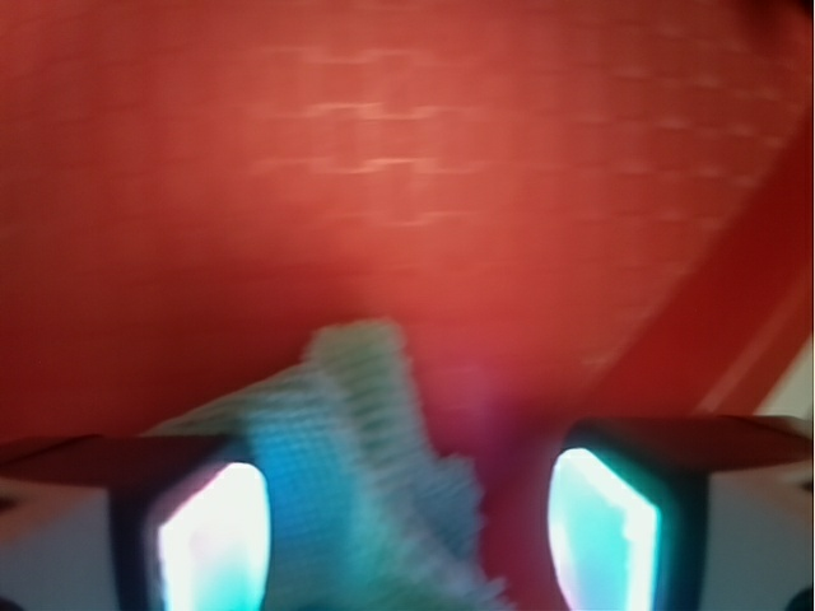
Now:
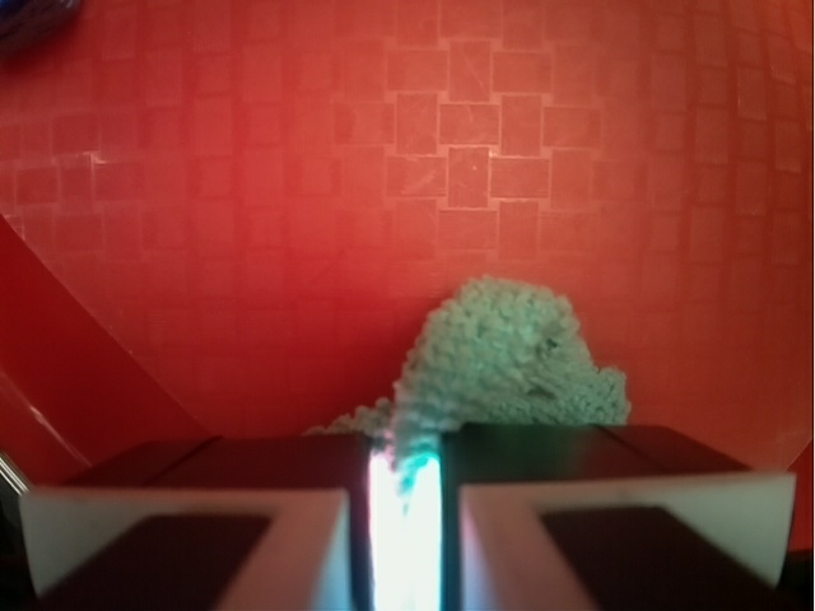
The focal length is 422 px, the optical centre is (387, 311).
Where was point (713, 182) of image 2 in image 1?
moved
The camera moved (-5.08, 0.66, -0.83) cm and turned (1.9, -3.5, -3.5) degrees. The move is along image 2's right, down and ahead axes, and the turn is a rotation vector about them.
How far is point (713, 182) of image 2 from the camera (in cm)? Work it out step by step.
In image 1: it moved, so can't triangulate
Depth by eye ≈ 7.2 cm
